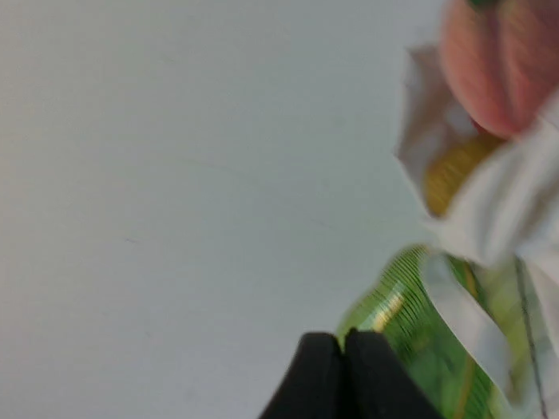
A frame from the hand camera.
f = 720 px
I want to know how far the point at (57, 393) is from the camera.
88.0 cm

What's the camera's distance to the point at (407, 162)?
54.0 cm

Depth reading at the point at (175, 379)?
85.6 cm

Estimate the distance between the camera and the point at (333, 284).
76.7 cm

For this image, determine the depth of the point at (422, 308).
62.0 cm

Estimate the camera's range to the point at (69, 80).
65.2 cm

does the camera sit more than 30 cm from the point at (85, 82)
yes

